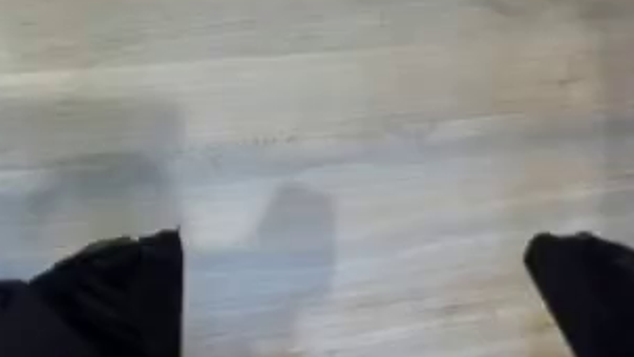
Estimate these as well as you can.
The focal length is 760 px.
> Does the gap between the lens and the point at [351, 253] exceed 1 m? Answer in JSON.
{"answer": false}
> Which one is more distant from the lens: the point at [59, 194] or the point at [546, 177]? Answer in JSON.
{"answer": "point at [546, 177]"}
> Tell me how far into the scene the point at [204, 297] sits, measured from the camera. Measure in meters. Round it. Answer in JSON.
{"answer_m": 0.42}
> the depth at the point at [311, 316] in meters? Round it. Answer in JSON.
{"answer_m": 0.44}
> How far from the camera would you say the point at [366, 169] is in meters? Round it. Answer in JSON.
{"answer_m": 0.45}
> What's the depth of the point at [458, 215] in this frame in meters? Round it. Answer in JSON.
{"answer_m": 0.48}
> Please determine how far apart the point at [546, 177] and the point at [366, 169] are. Measure in meters. Round it. Answer in JSON.
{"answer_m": 0.12}
